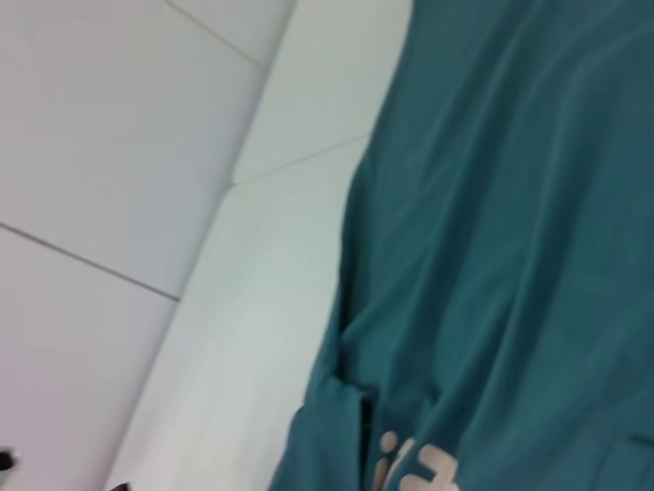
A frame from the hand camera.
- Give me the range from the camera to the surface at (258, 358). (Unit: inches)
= 24.2
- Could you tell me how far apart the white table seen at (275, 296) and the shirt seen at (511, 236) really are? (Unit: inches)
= 12.2
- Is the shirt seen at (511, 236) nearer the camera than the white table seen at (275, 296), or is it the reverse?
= shirt
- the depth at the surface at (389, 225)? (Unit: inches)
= 19.8
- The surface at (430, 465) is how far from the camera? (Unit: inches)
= 13.9
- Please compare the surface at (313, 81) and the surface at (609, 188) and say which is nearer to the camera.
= surface at (609, 188)
